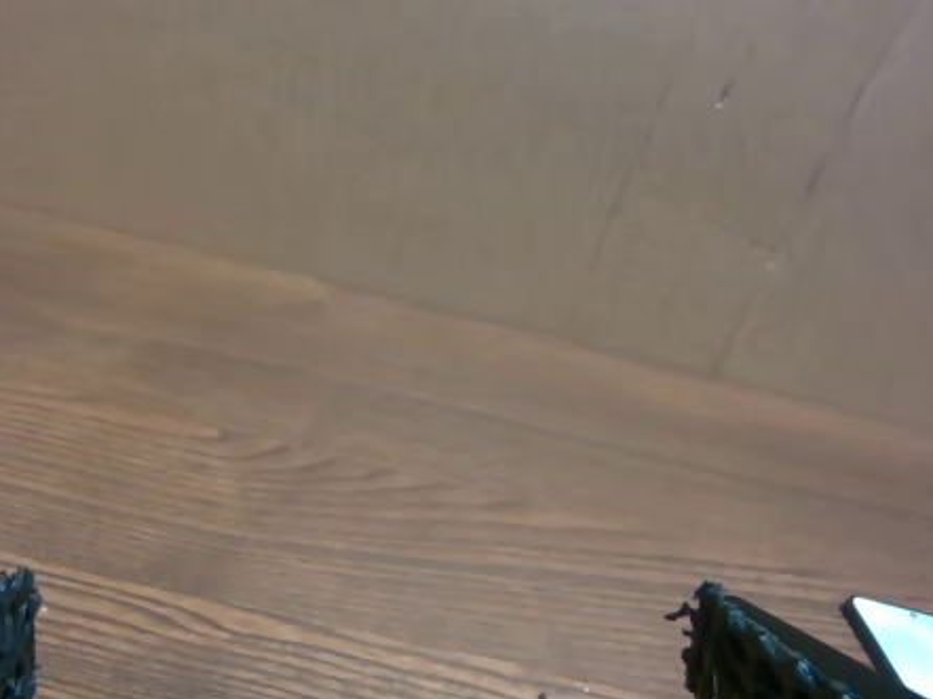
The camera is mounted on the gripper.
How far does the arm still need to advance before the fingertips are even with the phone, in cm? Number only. 18.8
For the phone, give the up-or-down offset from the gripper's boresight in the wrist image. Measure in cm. 21.0 down
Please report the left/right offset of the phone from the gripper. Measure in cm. 29.1 to the right
